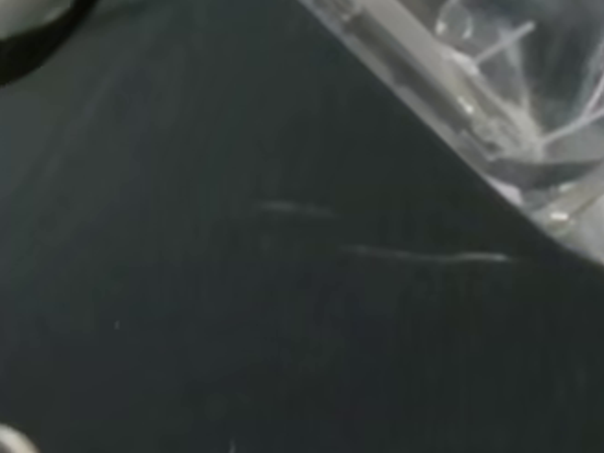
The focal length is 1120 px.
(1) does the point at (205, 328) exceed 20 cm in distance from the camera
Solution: Yes
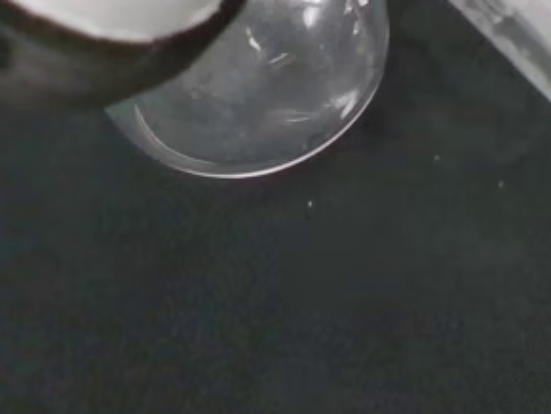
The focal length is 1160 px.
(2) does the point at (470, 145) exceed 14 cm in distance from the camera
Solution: Yes
